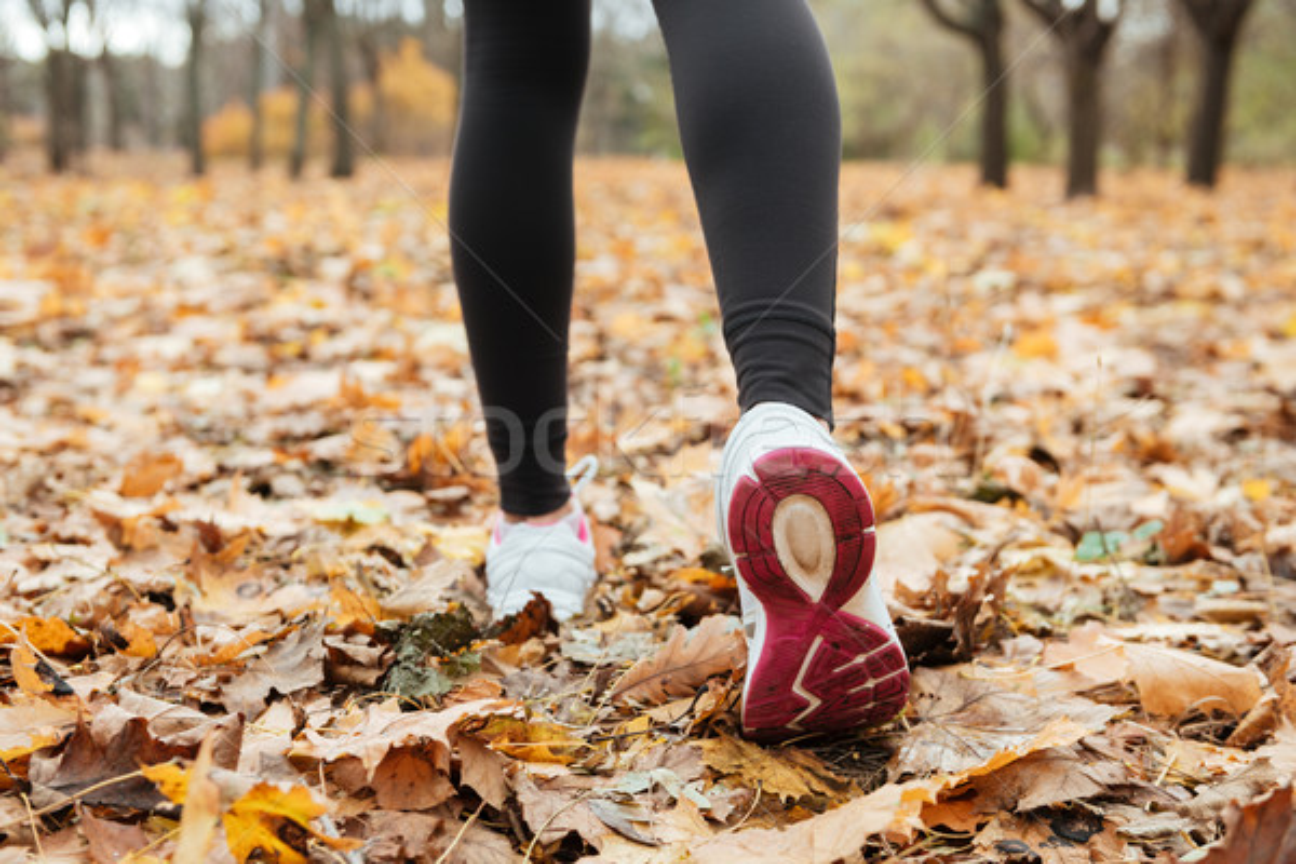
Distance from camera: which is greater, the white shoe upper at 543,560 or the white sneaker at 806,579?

white shoe upper

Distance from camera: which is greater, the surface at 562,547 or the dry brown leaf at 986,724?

surface at 562,547

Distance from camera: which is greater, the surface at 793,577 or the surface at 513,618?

surface at 513,618

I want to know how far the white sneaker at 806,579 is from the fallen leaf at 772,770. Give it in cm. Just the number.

13.8

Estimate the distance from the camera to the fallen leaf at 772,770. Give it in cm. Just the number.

92.0

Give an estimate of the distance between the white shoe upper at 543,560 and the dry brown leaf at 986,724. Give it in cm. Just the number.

38.8

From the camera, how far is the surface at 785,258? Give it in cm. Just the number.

89.2

